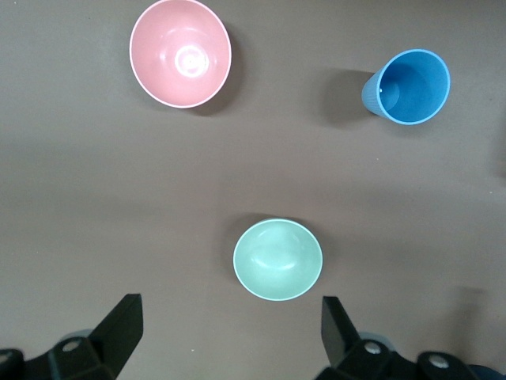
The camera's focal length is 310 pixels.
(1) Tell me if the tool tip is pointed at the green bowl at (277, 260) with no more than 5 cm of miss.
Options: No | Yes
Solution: No
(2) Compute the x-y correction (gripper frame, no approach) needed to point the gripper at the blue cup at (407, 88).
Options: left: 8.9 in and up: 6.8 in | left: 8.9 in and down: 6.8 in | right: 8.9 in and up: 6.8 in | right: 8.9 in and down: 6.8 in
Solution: right: 8.9 in and up: 6.8 in
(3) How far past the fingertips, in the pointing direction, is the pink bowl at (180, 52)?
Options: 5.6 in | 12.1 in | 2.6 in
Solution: 12.1 in
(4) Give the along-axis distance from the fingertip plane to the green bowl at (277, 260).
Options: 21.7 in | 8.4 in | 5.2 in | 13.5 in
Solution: 13.5 in
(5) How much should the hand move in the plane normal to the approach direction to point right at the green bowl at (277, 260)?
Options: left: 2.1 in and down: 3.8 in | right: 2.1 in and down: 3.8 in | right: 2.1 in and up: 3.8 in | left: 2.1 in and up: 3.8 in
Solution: right: 2.1 in and down: 3.8 in
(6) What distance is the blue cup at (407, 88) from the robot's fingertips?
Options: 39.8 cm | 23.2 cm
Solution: 39.8 cm
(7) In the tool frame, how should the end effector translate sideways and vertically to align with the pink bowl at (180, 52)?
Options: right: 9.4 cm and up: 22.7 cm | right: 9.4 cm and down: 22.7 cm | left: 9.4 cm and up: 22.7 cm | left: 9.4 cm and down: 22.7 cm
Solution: left: 9.4 cm and up: 22.7 cm
